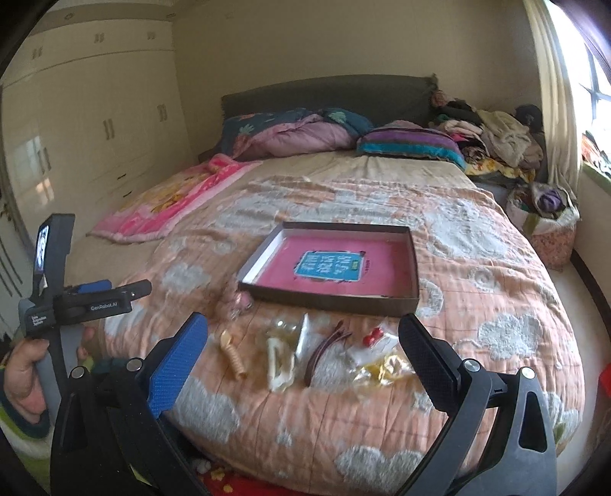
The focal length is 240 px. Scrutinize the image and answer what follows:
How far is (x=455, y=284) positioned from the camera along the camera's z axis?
1.155 feet

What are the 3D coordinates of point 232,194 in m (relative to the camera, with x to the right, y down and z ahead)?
(-0.291, -0.230, 0.908)

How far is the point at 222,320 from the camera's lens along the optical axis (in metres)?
0.350

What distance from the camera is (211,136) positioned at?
2484 millimetres

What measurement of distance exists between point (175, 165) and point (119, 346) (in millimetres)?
2750

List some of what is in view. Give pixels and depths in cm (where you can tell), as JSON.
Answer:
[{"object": "cream clip", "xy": [279, 363], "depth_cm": 27.7}, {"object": "orange cloud quilt", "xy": [497, 328], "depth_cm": 26.1}, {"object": "pink blanket", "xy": [172, 202]}, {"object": "tray", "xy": [332, 298], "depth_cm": 33.7}, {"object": "tan spiral clip", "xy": [234, 357], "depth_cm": 29.8}, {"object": "bed", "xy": [477, 267], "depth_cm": 36.5}]

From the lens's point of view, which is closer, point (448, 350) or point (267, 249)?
point (448, 350)

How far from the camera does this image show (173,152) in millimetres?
2384

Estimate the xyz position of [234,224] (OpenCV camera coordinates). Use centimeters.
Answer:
(-20.4, -7.7, 66.7)

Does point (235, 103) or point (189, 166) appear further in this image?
point (189, 166)

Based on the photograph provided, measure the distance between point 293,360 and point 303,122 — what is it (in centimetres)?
146.4

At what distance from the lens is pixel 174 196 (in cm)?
97.7

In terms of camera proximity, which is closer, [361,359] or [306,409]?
[306,409]

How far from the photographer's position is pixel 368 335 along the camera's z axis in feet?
0.972

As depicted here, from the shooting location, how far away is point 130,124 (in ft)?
5.564

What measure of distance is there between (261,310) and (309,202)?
1.423ft

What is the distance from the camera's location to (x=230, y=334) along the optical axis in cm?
32.8

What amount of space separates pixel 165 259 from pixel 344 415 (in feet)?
1.830
